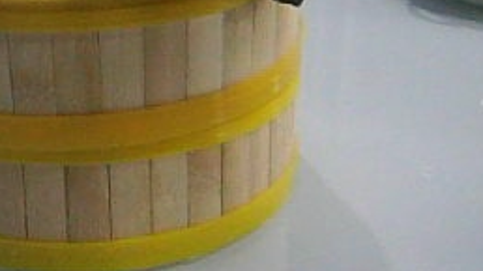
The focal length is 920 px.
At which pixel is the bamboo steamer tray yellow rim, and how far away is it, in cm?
(64, 12), 35.1 cm
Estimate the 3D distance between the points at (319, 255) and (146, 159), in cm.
9.8
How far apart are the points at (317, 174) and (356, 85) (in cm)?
13.2
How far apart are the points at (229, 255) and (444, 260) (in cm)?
9.7
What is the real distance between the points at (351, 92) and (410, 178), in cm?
11.5
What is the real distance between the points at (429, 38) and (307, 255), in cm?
32.3
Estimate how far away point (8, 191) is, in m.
0.389
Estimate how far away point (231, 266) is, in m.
0.415
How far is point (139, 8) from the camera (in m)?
0.354
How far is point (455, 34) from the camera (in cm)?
68.6
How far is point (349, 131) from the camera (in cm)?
53.8
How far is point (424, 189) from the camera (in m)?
0.476
